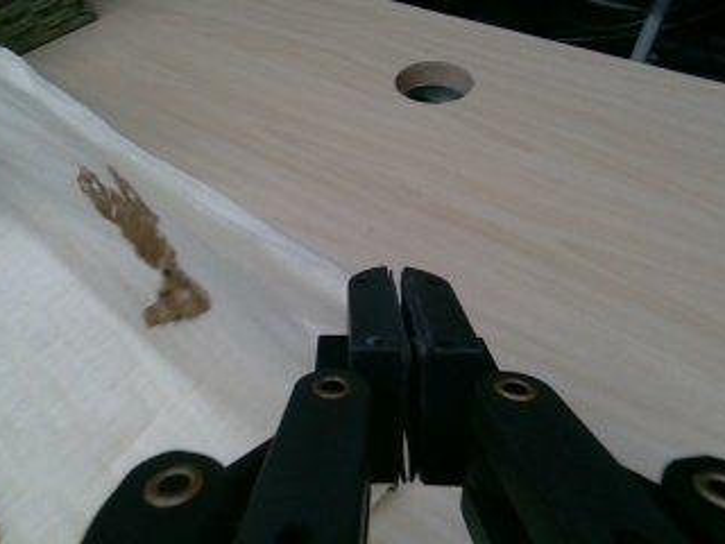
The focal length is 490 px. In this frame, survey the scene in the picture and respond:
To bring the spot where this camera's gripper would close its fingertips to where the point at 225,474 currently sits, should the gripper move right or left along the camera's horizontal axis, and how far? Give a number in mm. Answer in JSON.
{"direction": "left", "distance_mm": 21}

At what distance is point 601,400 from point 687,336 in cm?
4.8

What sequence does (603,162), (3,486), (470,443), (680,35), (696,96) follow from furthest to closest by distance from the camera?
(680,35), (696,96), (603,162), (3,486), (470,443)

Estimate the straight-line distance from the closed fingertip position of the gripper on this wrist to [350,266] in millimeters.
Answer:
113

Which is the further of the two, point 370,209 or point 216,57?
point 216,57

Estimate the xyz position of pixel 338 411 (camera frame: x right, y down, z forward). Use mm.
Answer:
(-3, 18, 65)

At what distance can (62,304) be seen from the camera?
21.8 centimetres

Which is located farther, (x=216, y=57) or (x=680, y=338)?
(x=216, y=57)

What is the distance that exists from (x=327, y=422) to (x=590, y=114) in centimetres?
28.1

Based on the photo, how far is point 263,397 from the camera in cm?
18.7

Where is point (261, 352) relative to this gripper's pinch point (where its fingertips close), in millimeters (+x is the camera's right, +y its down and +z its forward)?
(-46, 26, 85)

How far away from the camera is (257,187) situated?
0.26 meters

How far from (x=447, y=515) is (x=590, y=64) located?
0.29 m

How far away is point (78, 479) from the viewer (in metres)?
0.17

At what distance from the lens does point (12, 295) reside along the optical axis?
0.22 metres

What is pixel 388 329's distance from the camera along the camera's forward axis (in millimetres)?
81

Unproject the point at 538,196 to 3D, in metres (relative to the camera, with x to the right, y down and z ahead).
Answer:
(0.086, -0.038, 0.246)

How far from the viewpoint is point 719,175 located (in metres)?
0.25

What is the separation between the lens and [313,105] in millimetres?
303

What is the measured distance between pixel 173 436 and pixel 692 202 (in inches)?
9.94

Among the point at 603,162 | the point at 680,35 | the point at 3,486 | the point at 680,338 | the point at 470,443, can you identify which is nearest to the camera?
the point at 470,443

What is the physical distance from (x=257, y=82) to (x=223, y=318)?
0.608ft

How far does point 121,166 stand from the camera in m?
0.19

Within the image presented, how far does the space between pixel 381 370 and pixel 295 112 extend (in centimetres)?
25.5

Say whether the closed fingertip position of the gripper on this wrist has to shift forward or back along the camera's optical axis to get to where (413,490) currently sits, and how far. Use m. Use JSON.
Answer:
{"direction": "forward", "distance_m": 0.053}

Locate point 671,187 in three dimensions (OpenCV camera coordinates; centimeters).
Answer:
(15.2, -4.2, 24.6)

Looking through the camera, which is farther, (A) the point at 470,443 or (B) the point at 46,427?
(B) the point at 46,427
